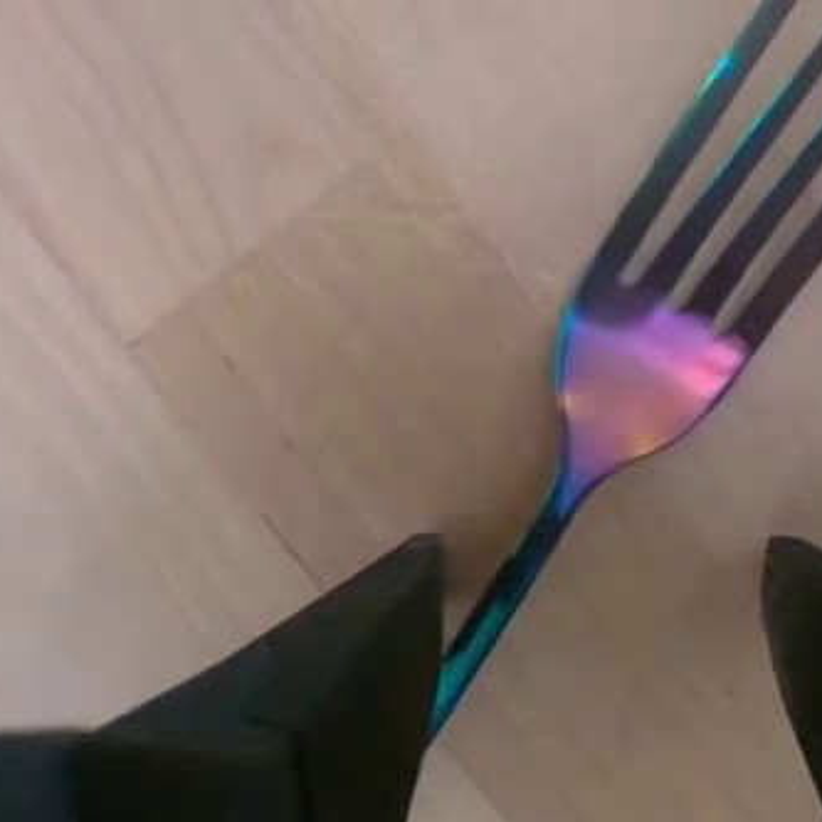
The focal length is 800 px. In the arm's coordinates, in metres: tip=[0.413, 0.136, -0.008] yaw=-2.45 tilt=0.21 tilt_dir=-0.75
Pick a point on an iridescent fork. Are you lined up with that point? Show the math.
Iridescent fork: at (647, 371)
Spot straight below the gripper: (610, 577)
Gap right in the image ≈ 0.004 m
Gap up in the image ≈ 0.028 m
Image right, in the arm's axes = (cos(yaw), sin(yaw)) = (cos(-2.45), sin(-2.45)) = (-0.770, -0.638)
Image up, in the arm's axes = (-sin(yaw), cos(yaw)) = (0.638, -0.770)
Move = gap right × image right + gap up × image up = 0.004 × (-0.770, -0.638) + 0.028 × (0.638, -0.770) = (0.015, -0.024) m
New position = tip + move = (0.413, 0.136) + (0.015, -0.024) = (0.428, 0.112) m
Distance to move = √(0.015² + (-0.024)²) = 0.028 m
Lined up (within 0.02 m)? 0.028 ≥ 0.02, so no
